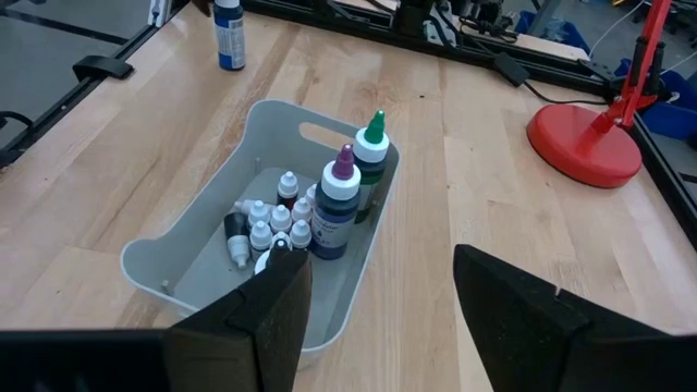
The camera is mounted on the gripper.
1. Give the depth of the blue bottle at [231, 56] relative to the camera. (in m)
0.445 metres, roughly.
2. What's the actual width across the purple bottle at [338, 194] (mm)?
Roughly 32 millimetres.
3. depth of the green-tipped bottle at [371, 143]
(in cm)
27.0 centimetres.
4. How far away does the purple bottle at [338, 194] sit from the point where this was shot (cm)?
Looks like 25.1 centimetres.
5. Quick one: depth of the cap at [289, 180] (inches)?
Its depth is about 12.1 inches.
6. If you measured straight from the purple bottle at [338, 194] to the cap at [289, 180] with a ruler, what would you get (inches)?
That's roughly 2.8 inches.
